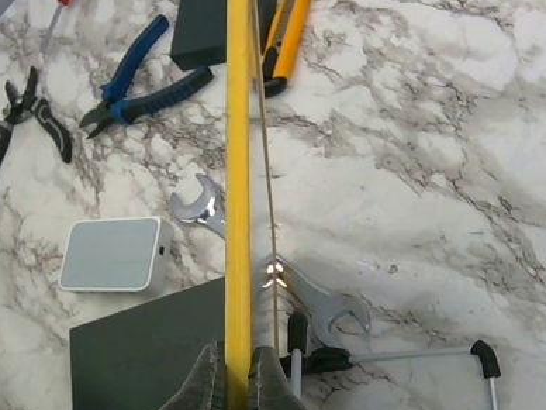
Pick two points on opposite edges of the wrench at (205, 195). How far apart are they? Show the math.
Physical size: about 4.2 cm
Edges: (195, 222), (211, 180)
Size in pixels = sqrt((211 - 195)^2 + (222 - 180)^2) = 45 px
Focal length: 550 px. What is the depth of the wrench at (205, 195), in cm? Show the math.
Distance from the camera = focal length * physical size / size in pixels = 550 * 4.2 / 45 = 51.3 cm
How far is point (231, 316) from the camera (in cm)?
13.1
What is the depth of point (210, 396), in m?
0.10
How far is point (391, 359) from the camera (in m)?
0.39
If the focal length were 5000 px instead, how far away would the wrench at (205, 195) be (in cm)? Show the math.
Distance from the camera = focal length * physical size / size in pixels = 5000 * 4.2 / 45 = 466.7 cm
